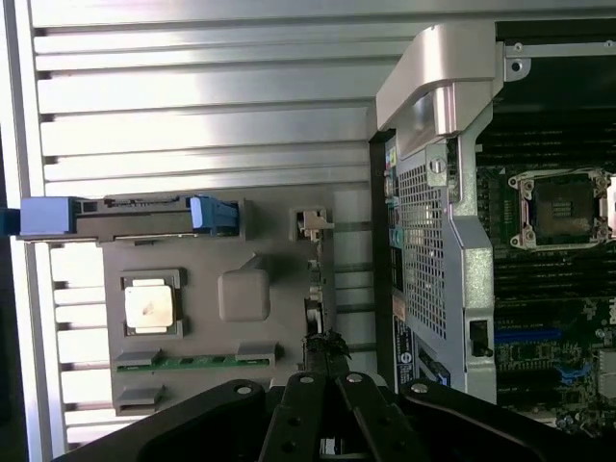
Along the viewing direction, how far away is the card near 315,290?
Answer: The range from the camera to the card near 315,290 is 292 mm.
Let me know the depth of the surface at 103,329.
Answer: Looking through the camera, the surface at 103,329 is about 365 mm away.
How far is the surface at 381,342 away from the card near 315,290?
Answer: The 3D distance between the surface at 381,342 and the card near 315,290 comes to 108 mm.
What is the distance between the camera and the surface at 381,342?
Answer: The depth at the surface at 381,342 is 357 mm.
How far is the surface at 45,187 from me, looking through this camera?
Answer: Seen from the camera, the surface at 45,187 lies at a depth of 362 mm.
Is the surface at 478,349 out past 90 mm from the camera? True or false?
Answer: True.
Checking: how far is the surface at 50,287 from my camera right now?
Answer: Measured from the camera, the surface at 50,287 is 363 mm away.
what's the real distance the surface at 149,402 to the surface at 570,340
Answer: The straight-line distance between the surface at 149,402 and the surface at 570,340 is 397 mm.
